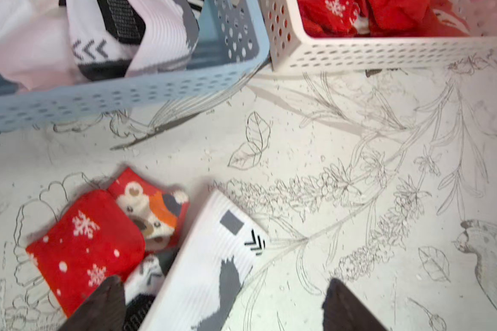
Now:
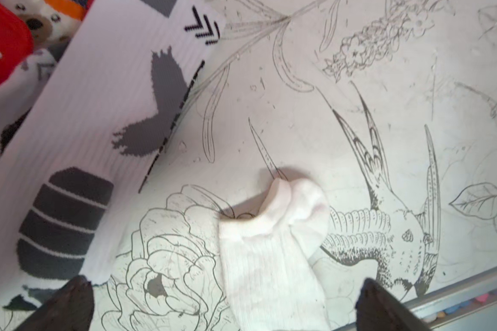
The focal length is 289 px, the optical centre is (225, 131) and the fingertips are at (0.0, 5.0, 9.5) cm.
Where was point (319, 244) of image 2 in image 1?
out of view
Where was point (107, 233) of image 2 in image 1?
out of view
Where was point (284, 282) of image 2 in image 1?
out of view
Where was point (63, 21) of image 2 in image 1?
[162, 227]
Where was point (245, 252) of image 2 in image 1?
out of view
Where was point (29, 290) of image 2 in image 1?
out of view
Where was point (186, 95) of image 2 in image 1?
[238, 292]
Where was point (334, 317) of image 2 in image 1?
out of view
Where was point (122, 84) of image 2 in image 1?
[201, 287]
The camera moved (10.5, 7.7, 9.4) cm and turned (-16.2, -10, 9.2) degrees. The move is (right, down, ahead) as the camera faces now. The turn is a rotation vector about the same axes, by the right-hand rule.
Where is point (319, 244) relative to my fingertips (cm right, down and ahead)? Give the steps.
Same point in image 1: out of view, so can't triangulate
Depth ≈ 19.2 cm
Right of the camera ≈ 6.3 cm
Down from the camera ≈ 7.1 cm
From the fingertips = (right, down, depth) − fingertips = (6.3, 7.1, 19.2) − (0.0, 5.0, 9.5) = (6.3, 2.1, 9.7) cm
Would the fingertips close on that exact spot? no
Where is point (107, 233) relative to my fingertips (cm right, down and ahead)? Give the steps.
Same point in image 1: out of view, so can't triangulate
Depth ≈ 18.2 cm
Right of the camera ≈ -7.4 cm
Down from the camera ≈ 6.0 cm
From the fingertips = (right, down, depth) − fingertips = (-7.4, 6.0, 18.2) − (0.0, 5.0, 9.5) = (-7.4, 1.0, 8.7) cm
Would the fingertips close on that exact spot? no
